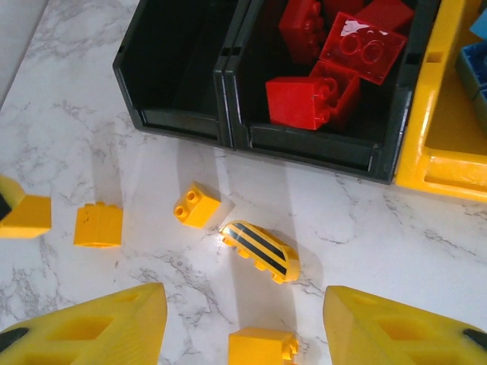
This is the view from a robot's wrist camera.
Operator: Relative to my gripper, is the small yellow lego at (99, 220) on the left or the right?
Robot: Left, that's it.
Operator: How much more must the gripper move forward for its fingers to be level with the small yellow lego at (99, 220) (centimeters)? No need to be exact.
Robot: About 18 centimeters along the axis.
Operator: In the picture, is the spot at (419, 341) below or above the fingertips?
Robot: The spot at (419, 341) appears below the fingertips in the picture.
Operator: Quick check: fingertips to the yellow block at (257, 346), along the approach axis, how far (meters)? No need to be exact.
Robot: 0.07 meters.
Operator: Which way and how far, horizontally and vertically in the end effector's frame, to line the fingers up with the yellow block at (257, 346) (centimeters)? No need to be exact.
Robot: Move the gripper 1 centimeter right and 11 centimeters down.
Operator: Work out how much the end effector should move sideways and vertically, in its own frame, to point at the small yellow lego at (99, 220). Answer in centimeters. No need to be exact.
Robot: You'd move 14 centimeters left and 8 centimeters down.
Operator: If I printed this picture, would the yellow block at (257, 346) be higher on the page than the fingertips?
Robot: No.
